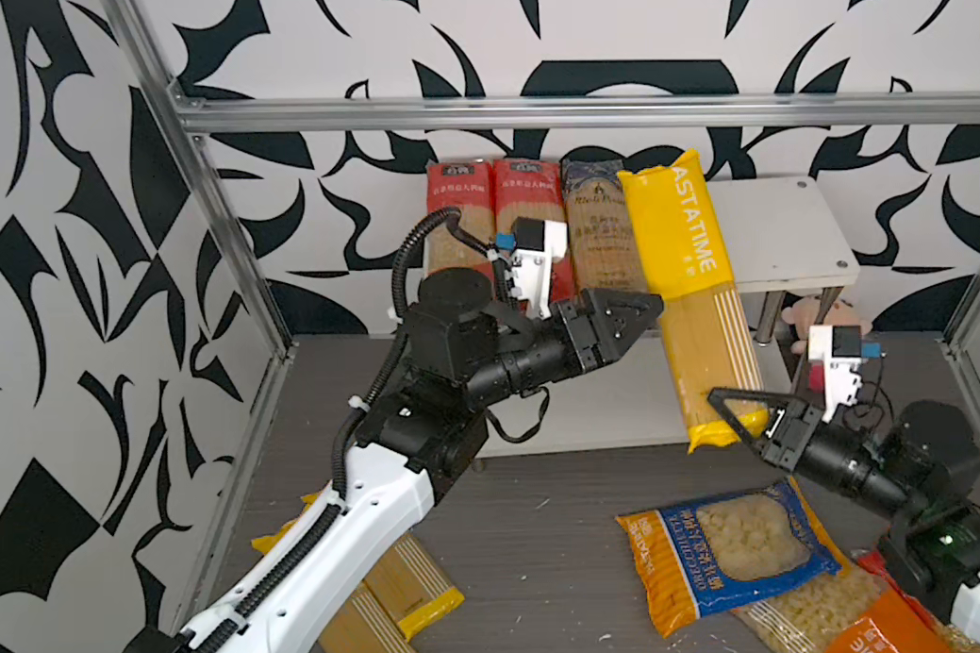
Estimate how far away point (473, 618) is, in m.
0.925
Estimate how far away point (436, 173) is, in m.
0.913
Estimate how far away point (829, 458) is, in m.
0.628
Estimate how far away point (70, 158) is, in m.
0.783
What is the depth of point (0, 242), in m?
0.680
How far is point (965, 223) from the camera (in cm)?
112.5
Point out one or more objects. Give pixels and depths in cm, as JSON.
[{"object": "blue orange orecchiette bag", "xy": [694, 560], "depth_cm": 91.5}]
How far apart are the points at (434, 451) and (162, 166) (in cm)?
75.0
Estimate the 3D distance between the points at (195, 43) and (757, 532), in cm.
95.6
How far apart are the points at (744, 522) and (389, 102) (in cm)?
74.4
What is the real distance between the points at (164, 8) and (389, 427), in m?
0.699
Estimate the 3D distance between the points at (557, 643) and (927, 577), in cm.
48.2
